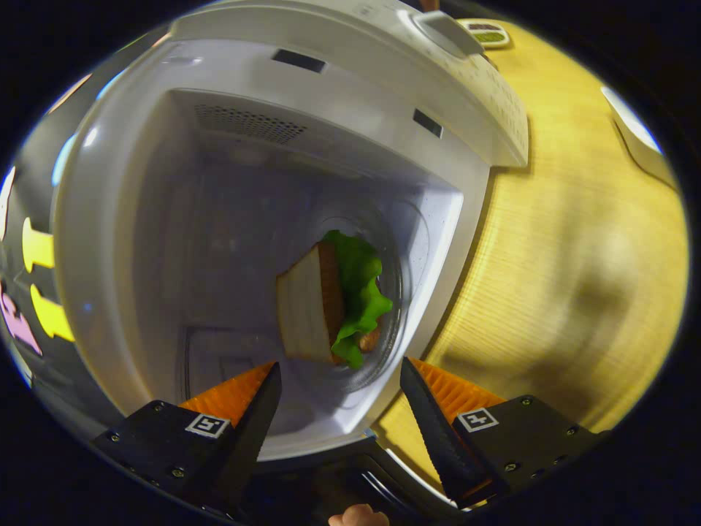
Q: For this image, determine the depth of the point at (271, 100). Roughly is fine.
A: Maybe 6 centimeters.
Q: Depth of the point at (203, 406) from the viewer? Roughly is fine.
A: It's about 7 centimeters away.
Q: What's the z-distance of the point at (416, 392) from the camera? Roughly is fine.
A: 11 centimeters from the camera.
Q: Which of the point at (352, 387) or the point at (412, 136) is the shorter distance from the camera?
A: The point at (412, 136) is nearer.
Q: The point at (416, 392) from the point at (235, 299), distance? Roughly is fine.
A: Straight line: 38 centimeters.
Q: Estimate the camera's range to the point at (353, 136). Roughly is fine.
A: I'd say 9 centimeters.
